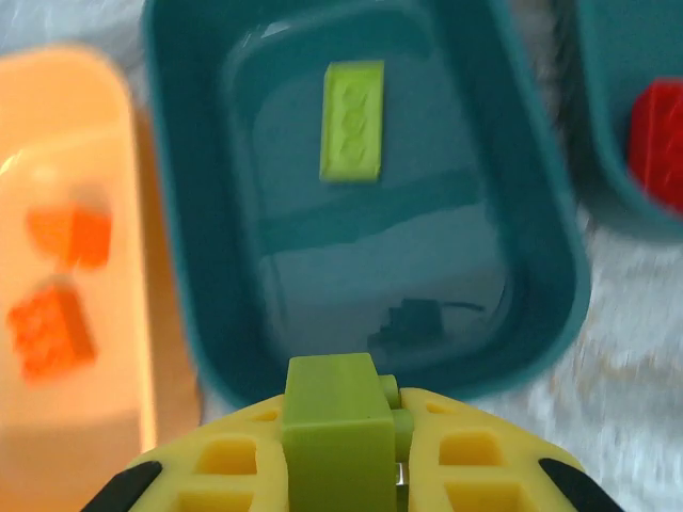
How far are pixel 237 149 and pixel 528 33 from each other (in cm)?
18.1

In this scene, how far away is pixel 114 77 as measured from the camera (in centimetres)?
20.3

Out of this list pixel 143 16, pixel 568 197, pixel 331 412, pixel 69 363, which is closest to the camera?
pixel 331 412

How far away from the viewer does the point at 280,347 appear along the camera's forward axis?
230 mm

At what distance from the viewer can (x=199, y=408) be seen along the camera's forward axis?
8.98 inches

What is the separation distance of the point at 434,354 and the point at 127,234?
19.8 cm

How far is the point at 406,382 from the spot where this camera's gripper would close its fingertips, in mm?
109

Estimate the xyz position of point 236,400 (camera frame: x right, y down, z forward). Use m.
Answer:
(-0.044, 0.059, 0.171)

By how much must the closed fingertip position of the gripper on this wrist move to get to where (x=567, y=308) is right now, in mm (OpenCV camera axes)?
(82, -16, 61)

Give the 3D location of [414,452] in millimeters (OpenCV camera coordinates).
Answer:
(11, 31, 65)

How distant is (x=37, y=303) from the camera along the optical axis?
241mm

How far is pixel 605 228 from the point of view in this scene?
0.207 meters

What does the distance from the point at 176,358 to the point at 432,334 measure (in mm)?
131

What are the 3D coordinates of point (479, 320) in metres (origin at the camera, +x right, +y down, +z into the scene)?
(0.071, 0.033, 0.215)

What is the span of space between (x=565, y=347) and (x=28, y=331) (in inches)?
10.94

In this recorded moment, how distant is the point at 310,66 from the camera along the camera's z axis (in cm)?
25.5

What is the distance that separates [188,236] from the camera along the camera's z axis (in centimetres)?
19.0

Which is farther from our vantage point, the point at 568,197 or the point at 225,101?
the point at 225,101

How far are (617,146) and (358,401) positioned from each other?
0.702ft

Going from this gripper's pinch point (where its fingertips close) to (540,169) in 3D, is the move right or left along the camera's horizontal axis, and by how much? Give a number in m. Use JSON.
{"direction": "right", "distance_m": 0.078}

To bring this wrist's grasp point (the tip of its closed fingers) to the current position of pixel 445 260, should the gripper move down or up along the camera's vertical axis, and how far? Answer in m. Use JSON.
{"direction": "up", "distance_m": 0.033}

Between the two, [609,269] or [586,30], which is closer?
[586,30]

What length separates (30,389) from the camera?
0.254m

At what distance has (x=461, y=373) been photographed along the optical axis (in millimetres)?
183

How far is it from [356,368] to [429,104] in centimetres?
19.2

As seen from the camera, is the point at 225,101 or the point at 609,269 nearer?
the point at 609,269

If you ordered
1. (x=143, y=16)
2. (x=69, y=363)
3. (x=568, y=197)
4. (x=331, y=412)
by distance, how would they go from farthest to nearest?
(x=69, y=363)
(x=143, y=16)
(x=568, y=197)
(x=331, y=412)
